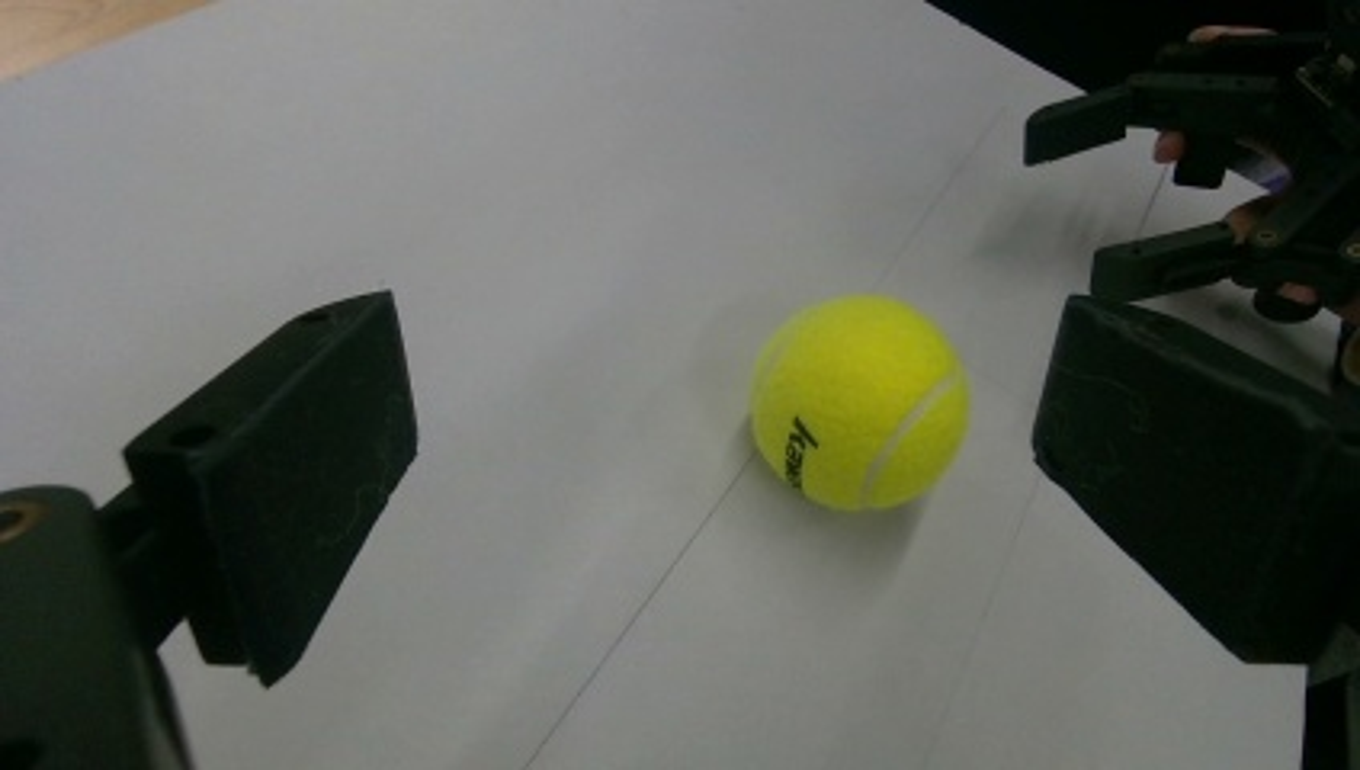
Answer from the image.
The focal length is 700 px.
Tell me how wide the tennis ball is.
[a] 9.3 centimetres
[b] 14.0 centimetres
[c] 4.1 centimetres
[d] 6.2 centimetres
d
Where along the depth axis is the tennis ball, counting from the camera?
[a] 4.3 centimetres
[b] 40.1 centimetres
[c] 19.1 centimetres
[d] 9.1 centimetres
c
